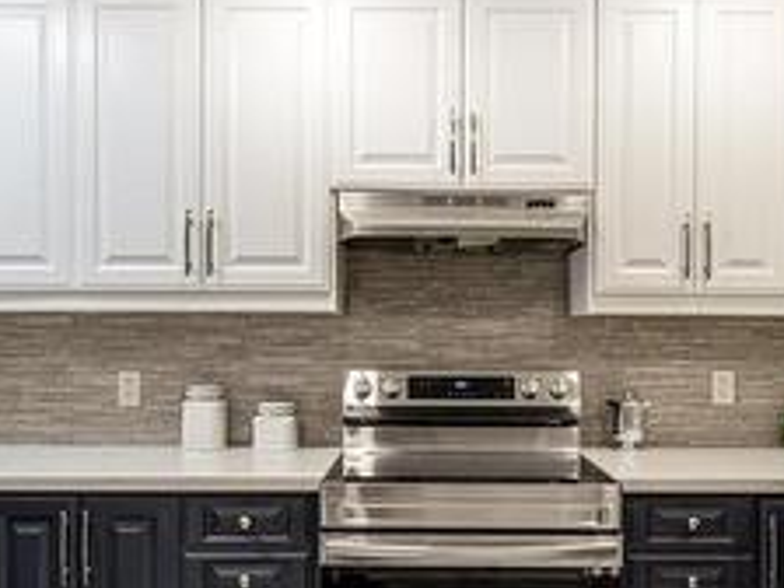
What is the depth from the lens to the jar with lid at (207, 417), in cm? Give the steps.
Opposite edges: (203, 383), (203, 451)
Real span across the line of sight ≈ 21.4 cm
Apparent span = 451 - 383 = 68 px
Focal length ≈ 920 px
Distance from the camera = focal length · real span / apparent span = 920 · 21.4 / 68 = 289.5 cm
